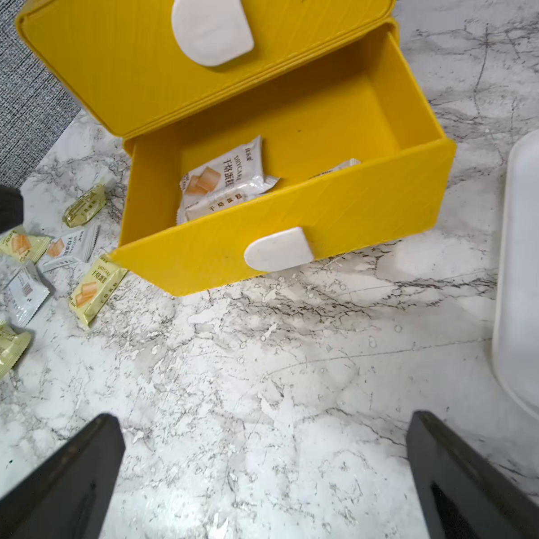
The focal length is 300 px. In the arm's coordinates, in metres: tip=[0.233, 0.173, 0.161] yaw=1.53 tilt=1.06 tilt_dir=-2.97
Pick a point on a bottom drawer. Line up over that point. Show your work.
Bottom drawer: at (374, 99)
Spot straight below the gripper: (338, 452)
Gap right in the picture ≈ 0.068 m
Gap up in the picture ≈ 0.207 m
Picture right, in the arm's axes = (cos(yaw), sin(yaw)) = (cos(1.53), sin(1.53)) = (0.041, 0.999)
Picture up, in the arm's axes = (-sin(yaw), cos(yaw)) = (-0.999, 0.041)
Move = gap right · picture right + gap up · picture up = 0.068 · (0.041, 0.999) + 0.207 · (-0.999, 0.041) = (-0.204, 0.076) m
Goal = tip + move = (0.233, 0.173) + (-0.204, 0.076) = (0.029, 0.249) m
Length of the move = √((-0.204)² + 0.076²) = 0.218 m
Lined up already (within 0.02 m)? 0.218 ≥ 0.02, so no
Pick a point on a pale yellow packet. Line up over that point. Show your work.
Pale yellow packet: at (105, 274)
Spot straight below the gripper: (338, 452)
Gap right in the picture ≈ -0.259 m
Gap up in the picture ≈ 0.177 m
Picture right, in the arm's axes = (cos(yaw), sin(yaw)) = (cos(1.53), sin(1.53)) = (0.041, 0.999)
Picture up, in the arm's axes = (-sin(yaw), cos(yaw)) = (-0.999, 0.041)
Move = gap right · picture right + gap up · picture up = -0.259 · (0.041, 0.999) + 0.177 · (-0.999, 0.041) = (-0.187, -0.251) m
Goal = tip + move = (0.233, 0.173) + (-0.187, -0.251) = (0.046, -0.078) m
Length of the move = √((-0.187)² + (-0.251)²) = 0.313 m
Lined up already (within 0.02 m)? 0.313 ≥ 0.02, so no
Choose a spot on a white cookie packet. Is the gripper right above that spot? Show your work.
White cookie packet: at (225, 182)
Spot straight below the gripper: (338, 452)
Gap right in the picture ≈ -0.052 m
Gap up in the picture ≈ 0.168 m
Picture right, in the arm's axes = (cos(yaw), sin(yaw)) = (cos(1.53), sin(1.53)) = (0.041, 0.999)
Picture up, in the arm's axes = (-sin(yaw), cos(yaw)) = (-0.999, 0.041)
Move = gap right · picture right + gap up · picture up = -0.052 · (0.041, 0.999) + 0.168 · (-0.999, 0.041) = (-0.170, -0.045) m
Goal = tip + move = (0.233, 0.173) + (-0.170, -0.045) = (0.063, 0.128) m
Length of the move = √((-0.170)² + (-0.045)²) = 0.176 m
Lined up (within 0.02 m)? 0.176 ≥ 0.02, so no
